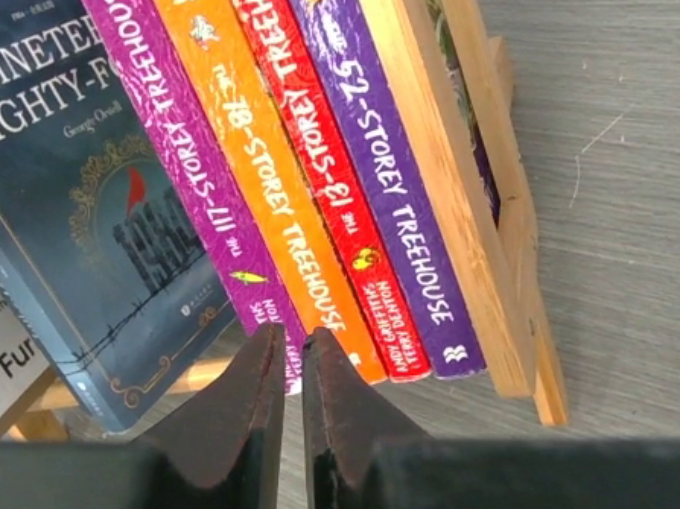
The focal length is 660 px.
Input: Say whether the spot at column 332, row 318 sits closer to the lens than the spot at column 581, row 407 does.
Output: yes
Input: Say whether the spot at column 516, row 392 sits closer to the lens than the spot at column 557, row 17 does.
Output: yes
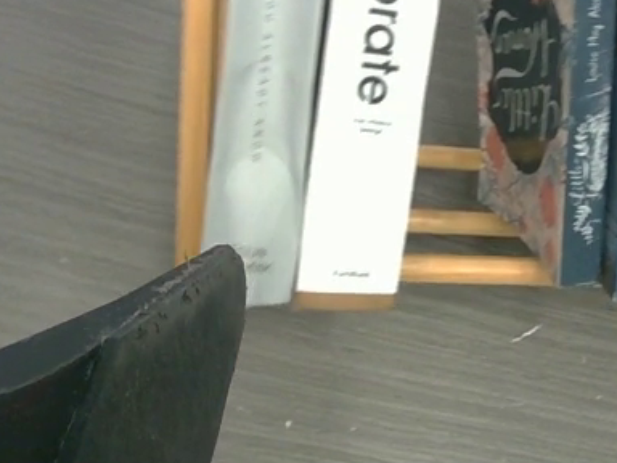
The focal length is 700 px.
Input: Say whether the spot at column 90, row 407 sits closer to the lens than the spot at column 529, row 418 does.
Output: yes
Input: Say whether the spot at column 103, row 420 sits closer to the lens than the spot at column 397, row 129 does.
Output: yes
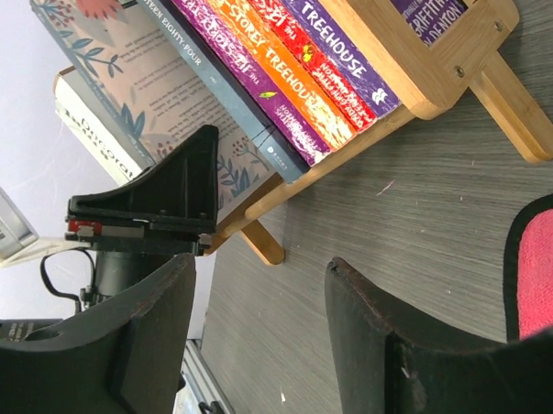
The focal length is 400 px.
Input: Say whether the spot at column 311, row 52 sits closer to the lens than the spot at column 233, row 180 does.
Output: yes
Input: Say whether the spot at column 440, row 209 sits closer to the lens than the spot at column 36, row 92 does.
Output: yes
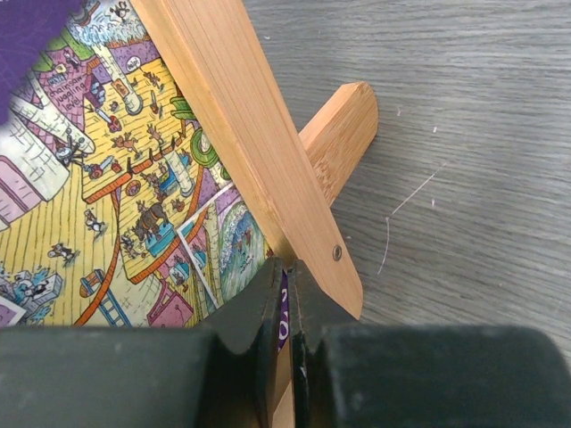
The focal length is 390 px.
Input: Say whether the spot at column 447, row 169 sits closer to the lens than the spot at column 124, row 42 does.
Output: no
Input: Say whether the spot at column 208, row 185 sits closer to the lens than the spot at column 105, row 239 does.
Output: no
